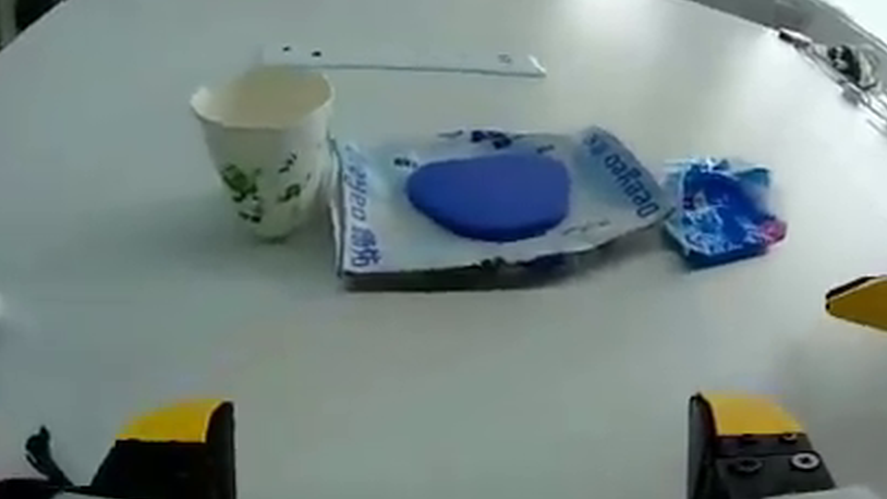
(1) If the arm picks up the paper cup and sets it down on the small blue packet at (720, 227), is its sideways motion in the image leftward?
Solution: no
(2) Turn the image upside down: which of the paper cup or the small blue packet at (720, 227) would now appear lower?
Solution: the paper cup
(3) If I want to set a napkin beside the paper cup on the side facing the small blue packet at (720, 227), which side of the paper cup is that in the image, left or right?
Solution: right
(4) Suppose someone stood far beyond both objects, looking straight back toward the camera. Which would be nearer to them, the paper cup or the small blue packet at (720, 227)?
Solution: the small blue packet
